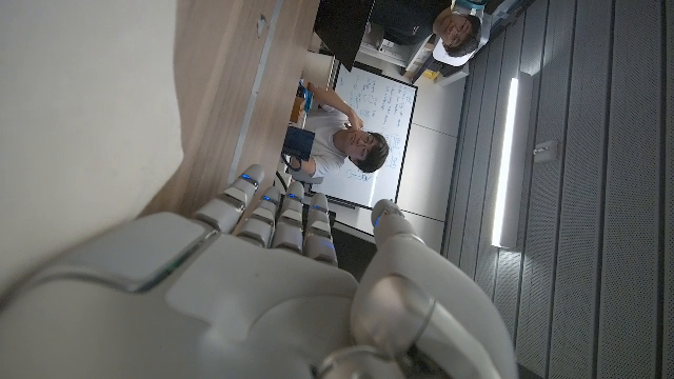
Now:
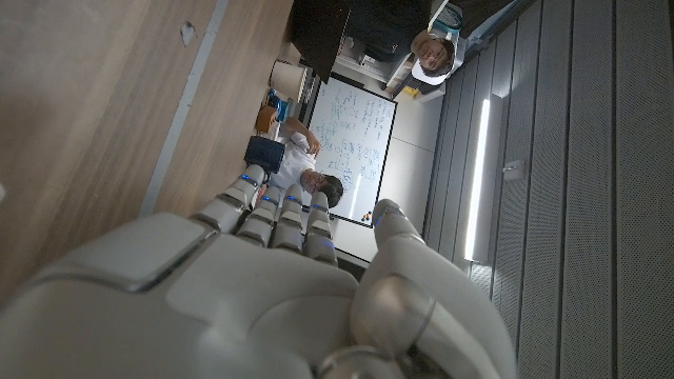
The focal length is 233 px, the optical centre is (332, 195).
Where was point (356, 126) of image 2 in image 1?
[375, 114]
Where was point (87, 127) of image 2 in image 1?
[206, 110]
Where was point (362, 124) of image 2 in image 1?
[382, 111]
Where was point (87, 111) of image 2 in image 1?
[207, 95]
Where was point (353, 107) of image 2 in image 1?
[372, 95]
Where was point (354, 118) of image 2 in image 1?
[373, 105]
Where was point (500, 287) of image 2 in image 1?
[531, 275]
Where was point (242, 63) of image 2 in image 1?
[289, 53]
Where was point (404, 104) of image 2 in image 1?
[425, 89]
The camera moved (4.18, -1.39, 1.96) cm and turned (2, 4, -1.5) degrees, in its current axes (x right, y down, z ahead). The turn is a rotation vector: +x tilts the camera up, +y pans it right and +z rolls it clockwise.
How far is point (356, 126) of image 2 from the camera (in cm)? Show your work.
In image 1: (375, 114)
Lens distortion: small
With the camera's turn undone = (375, 114) rotated by (-2, -4, 1.5) degrees = (360, 125)
Shift in x = 360 − 356 = 4 px, too small to triangulate
Depth ≈ 216.3 cm
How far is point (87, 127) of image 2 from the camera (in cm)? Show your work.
In image 1: (206, 110)
Lens distortion: small
With the camera's turn undone = (206, 110) rotated by (-2, -4, 1.5) degrees = (188, 112)
Shift in x = 188 − 87 = 101 px
Pixels from centre = 188 − 332 = -144 px
Depth = (focal length × move right − pixels from centre × move ahead) ÷ shift = (233 × 4.18 − (-144) × 1.96) ÷ 101 = (973.94 − (-282.24)) ÷ 101 = 1256.18 ÷ 101 = 12.4 cm
